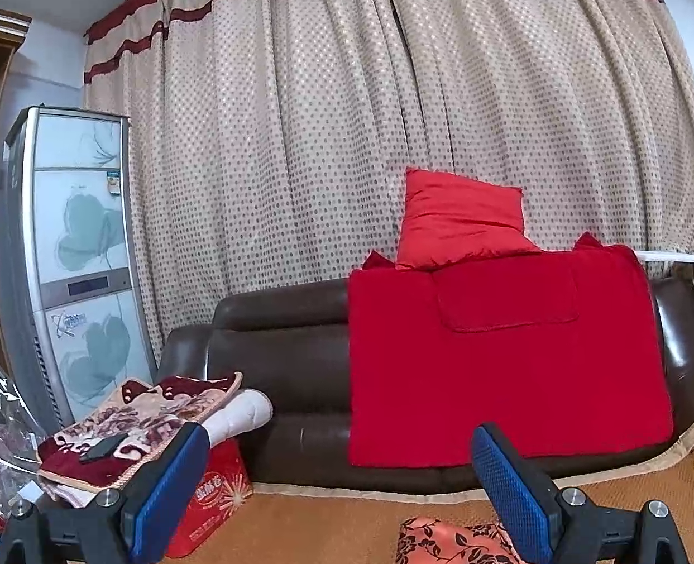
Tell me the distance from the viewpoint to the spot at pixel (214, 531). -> 55.9 centimeters.
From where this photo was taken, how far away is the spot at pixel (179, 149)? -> 118.6 centimeters.
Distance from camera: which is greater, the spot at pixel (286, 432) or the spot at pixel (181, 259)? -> The spot at pixel (181, 259).
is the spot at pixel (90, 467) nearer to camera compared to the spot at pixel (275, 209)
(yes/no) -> Yes.
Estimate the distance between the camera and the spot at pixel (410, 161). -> 111.4 centimeters.
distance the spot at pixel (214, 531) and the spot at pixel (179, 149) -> 129.7 centimeters.
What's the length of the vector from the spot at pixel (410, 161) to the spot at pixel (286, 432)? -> 92.8 centimeters.
